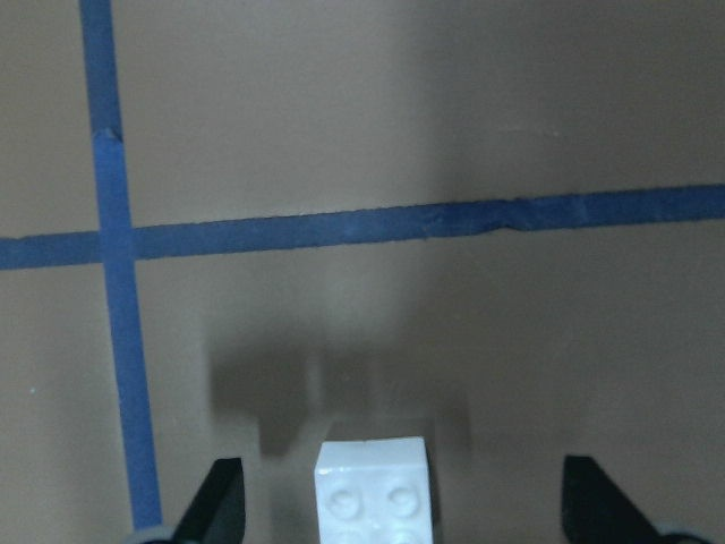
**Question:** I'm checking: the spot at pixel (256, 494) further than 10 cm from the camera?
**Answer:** yes

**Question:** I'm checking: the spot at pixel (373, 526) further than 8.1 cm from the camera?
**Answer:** yes

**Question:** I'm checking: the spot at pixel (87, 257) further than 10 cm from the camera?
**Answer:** yes

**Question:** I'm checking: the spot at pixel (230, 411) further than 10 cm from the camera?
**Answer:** yes

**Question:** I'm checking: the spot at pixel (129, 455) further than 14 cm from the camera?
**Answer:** yes

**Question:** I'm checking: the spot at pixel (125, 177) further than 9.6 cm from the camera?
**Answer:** yes

